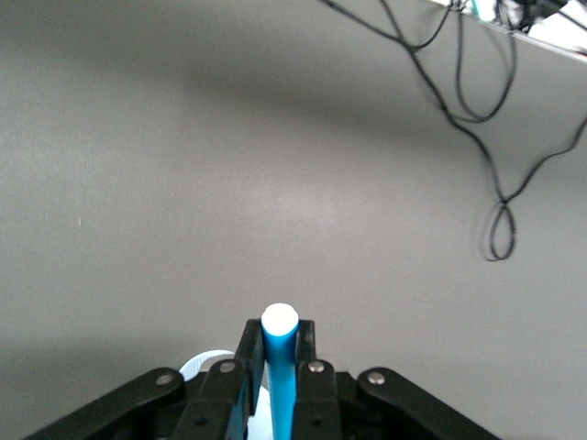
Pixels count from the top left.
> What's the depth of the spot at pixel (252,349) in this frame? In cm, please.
Somewhere near 13.4 cm.
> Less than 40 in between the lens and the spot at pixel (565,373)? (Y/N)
Y
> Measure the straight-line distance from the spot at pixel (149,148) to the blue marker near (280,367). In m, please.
roughly 0.273 m
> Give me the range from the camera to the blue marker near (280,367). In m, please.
That's 0.148 m.
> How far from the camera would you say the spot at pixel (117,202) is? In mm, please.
That's 333 mm.
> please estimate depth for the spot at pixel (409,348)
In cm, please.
Close to 39.7 cm.
